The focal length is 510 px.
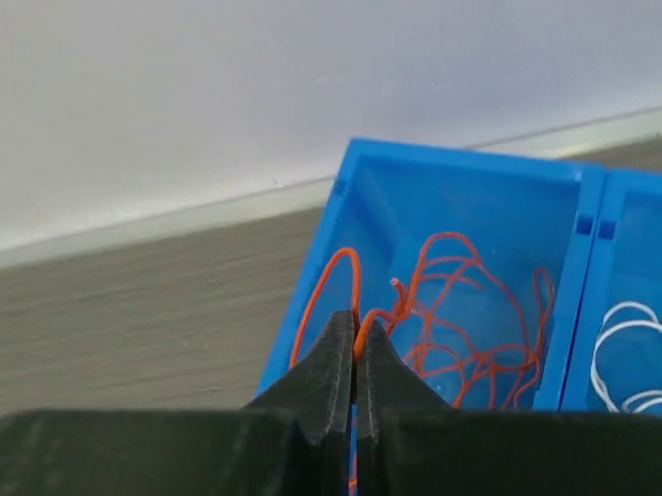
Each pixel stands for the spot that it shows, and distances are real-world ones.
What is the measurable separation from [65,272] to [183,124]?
0.217 meters

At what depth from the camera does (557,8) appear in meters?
0.322

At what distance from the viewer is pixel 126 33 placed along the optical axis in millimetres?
334

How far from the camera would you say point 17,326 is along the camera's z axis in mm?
507

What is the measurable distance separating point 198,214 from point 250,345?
15.0 cm

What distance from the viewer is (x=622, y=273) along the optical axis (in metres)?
0.333

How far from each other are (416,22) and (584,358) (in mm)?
232

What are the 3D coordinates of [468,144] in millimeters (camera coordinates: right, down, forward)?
(121, -91, 442)

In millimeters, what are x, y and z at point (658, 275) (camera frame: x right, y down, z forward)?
(216, 18, 318)

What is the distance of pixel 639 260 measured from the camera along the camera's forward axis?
0.309 meters

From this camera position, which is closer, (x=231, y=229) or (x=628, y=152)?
(x=628, y=152)

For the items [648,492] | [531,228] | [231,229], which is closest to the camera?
[648,492]

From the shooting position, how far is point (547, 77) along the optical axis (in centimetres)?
37.5

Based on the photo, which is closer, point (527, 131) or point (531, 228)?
point (531, 228)

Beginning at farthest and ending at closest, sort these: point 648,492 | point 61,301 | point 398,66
point 61,301
point 398,66
point 648,492

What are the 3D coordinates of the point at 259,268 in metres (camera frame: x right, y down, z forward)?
(-0.061, 0.018, 0.442)

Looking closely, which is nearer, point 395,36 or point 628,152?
point 395,36

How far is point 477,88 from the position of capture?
384 millimetres

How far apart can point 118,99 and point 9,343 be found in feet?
0.916

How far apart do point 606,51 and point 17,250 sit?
23.04 inches

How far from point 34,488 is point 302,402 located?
5.5cm

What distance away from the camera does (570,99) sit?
0.396m

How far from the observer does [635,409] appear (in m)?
0.298
